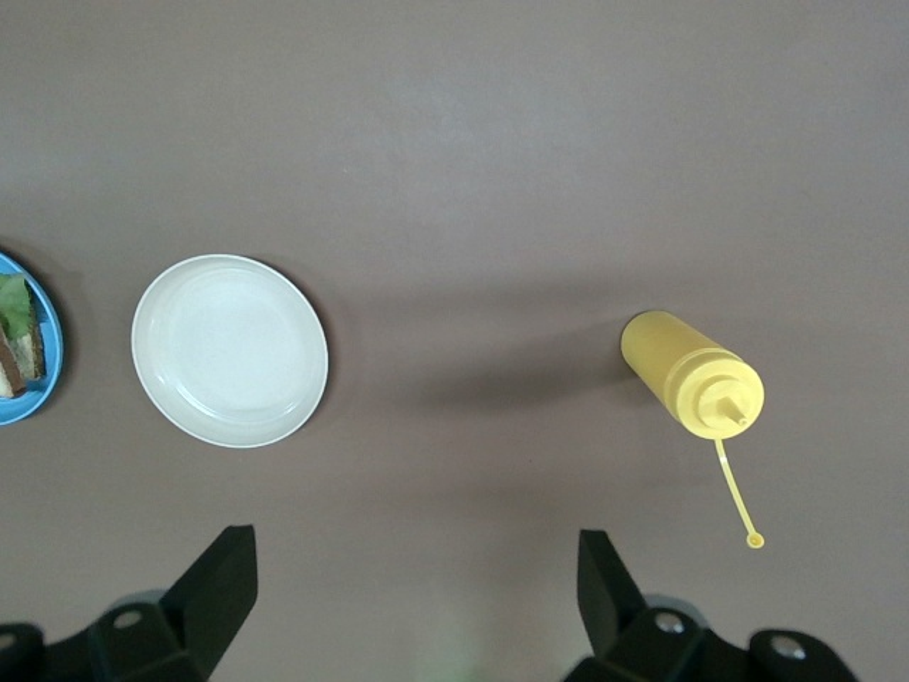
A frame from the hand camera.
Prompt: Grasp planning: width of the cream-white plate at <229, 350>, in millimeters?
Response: For the cream-white plate at <229, 350>, the width is 198 mm.

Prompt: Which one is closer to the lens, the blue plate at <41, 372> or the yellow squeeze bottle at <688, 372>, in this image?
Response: For the blue plate at <41, 372> versus the yellow squeeze bottle at <688, 372>, closer to the camera is the yellow squeeze bottle.

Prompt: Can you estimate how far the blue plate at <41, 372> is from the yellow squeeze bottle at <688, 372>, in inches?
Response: The 3D distance between the yellow squeeze bottle at <688, 372> and the blue plate at <41, 372> comes to 24.5 in.

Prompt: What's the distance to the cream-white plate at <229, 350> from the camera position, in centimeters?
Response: The camera sees the cream-white plate at <229, 350> at a depth of 56.1 cm.

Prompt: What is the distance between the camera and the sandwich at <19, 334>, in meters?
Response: Looking through the camera, the sandwich at <19, 334> is about 0.549 m away.

